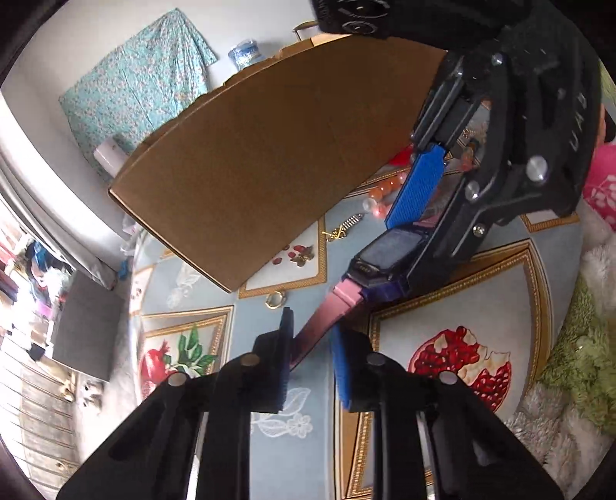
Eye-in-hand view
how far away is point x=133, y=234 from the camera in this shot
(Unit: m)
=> Close to 1.262 m.
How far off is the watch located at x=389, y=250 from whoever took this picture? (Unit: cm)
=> Around 11.3 cm.
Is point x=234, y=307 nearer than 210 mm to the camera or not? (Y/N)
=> Y
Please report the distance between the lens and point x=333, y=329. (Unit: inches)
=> Somewhere near 4.1 in.
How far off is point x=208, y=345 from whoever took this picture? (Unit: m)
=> It's 0.151 m away.
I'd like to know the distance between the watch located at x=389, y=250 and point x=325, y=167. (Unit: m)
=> I get 0.074 m.
